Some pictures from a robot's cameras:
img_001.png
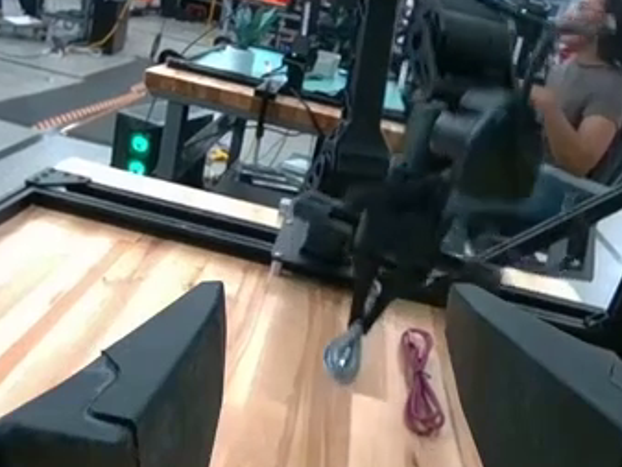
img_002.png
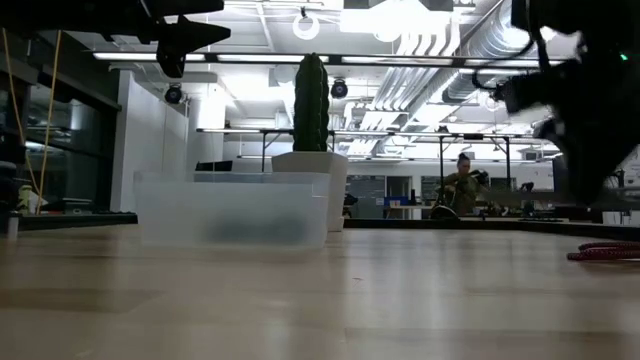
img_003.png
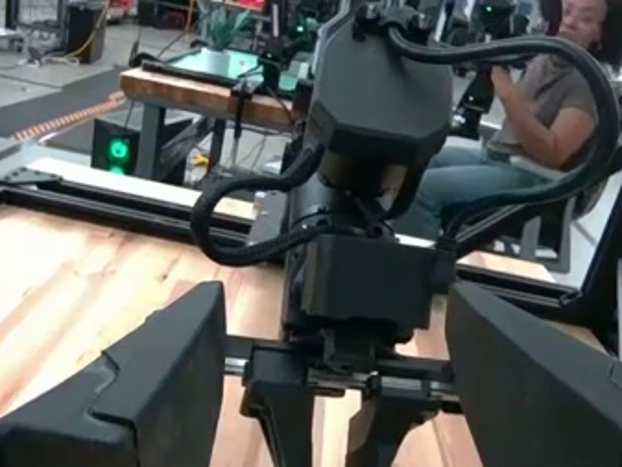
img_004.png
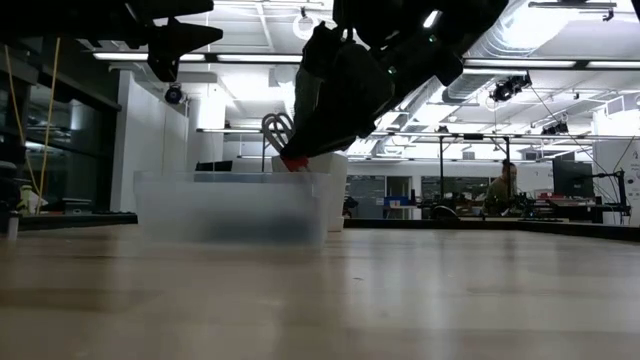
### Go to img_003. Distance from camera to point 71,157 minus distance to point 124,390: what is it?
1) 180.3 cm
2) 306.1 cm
2)

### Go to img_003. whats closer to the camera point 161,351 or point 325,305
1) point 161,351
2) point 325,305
1)

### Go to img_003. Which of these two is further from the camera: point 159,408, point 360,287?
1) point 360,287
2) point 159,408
1)

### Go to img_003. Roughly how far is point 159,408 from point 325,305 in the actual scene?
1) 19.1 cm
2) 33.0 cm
1)

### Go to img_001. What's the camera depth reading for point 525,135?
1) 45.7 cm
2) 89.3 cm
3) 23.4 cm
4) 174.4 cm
1)

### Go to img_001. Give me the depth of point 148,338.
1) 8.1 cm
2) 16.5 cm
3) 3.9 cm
1)

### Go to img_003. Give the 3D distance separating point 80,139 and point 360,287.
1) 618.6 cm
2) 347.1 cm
2)

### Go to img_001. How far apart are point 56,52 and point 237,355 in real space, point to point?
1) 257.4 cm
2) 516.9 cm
2)

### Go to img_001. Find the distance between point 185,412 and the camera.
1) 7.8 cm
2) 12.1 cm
1)

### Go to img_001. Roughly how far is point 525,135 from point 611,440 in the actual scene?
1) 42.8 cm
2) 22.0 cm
1)

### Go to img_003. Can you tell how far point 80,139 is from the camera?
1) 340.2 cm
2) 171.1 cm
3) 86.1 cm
1)

